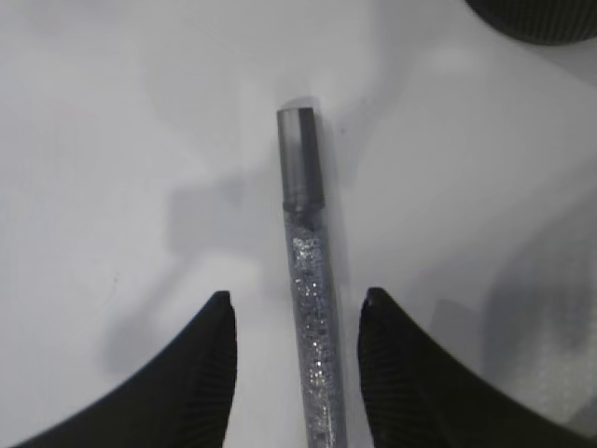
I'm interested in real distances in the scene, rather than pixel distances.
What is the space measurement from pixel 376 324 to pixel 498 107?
0.329ft

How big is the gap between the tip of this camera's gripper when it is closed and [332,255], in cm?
4.3

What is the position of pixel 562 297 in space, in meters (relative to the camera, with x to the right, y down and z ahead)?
(0.098, 0.034, 0.172)

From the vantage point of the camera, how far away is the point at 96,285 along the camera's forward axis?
0.156 metres

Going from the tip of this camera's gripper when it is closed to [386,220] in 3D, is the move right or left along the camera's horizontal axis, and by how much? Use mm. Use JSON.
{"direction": "right", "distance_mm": 32}

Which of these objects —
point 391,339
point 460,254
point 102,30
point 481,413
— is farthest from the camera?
point 460,254

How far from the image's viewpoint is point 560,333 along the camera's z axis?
17.3 cm

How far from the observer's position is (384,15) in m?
0.153

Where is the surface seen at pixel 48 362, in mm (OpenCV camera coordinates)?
(-87, 54, 158)

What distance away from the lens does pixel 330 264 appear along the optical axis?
160mm

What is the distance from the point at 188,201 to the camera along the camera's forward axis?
6.09 inches

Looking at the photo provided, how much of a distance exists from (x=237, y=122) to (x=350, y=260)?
62 mm

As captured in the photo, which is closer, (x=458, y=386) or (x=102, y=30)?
(x=458, y=386)

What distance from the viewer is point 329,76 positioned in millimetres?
153

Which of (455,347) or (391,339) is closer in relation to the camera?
(391,339)

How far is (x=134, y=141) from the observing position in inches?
5.92

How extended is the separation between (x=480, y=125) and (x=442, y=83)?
20 mm

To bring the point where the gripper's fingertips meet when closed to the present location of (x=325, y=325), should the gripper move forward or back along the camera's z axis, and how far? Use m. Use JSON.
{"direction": "forward", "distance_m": 0.036}

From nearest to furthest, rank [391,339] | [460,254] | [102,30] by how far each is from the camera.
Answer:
[391,339], [102,30], [460,254]

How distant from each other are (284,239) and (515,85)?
9.6cm

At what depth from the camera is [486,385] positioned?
7.7 cm

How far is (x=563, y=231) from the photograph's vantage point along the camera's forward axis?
0.552ft

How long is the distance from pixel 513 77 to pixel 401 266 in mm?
76

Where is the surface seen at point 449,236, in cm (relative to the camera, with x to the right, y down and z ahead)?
(5.3, 1.1, 16.5)

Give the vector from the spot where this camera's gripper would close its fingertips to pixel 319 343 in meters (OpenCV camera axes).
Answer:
(0.008, 0.022, 0.037)

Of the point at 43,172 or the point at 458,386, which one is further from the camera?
the point at 43,172

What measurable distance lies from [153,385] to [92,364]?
3.93 inches
